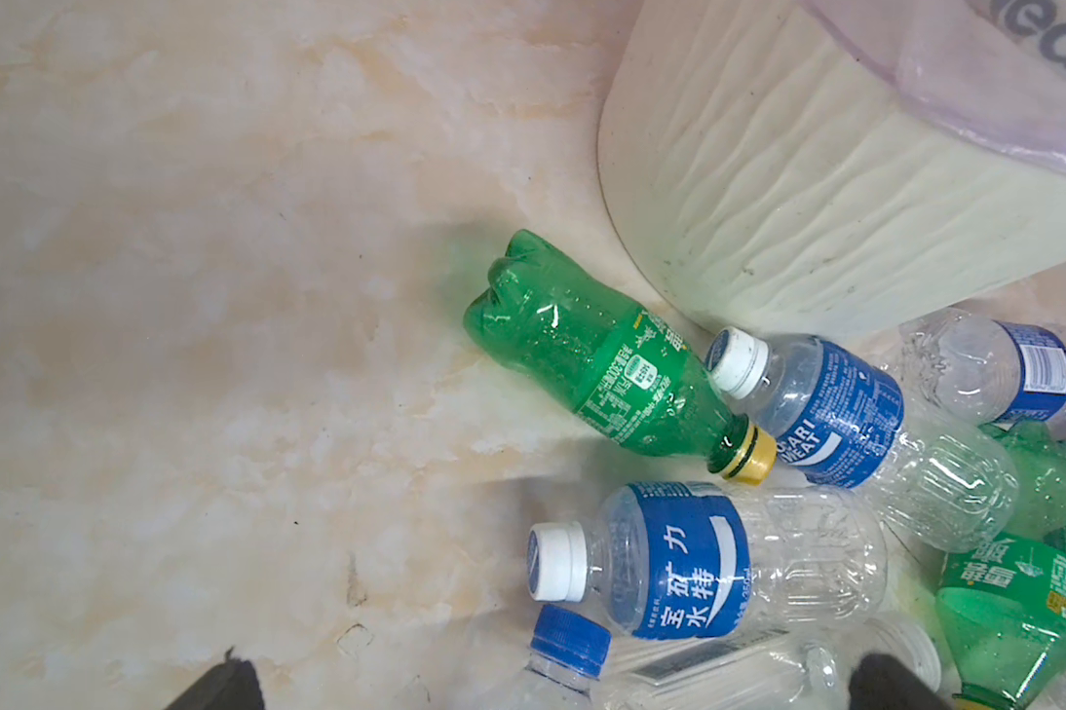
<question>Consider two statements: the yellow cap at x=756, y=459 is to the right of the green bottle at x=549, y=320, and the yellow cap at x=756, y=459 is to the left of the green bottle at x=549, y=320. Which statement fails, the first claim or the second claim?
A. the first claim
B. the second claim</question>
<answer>B</answer>
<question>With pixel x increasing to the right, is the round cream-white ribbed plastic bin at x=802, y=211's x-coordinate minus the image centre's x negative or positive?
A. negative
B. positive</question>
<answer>B</answer>
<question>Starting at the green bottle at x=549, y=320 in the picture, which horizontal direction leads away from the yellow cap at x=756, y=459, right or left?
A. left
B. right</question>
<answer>A</answer>
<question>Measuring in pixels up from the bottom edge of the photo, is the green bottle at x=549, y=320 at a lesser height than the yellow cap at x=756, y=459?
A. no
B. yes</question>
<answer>A</answer>
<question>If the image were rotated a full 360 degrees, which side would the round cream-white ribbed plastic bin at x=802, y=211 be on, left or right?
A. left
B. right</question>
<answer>B</answer>
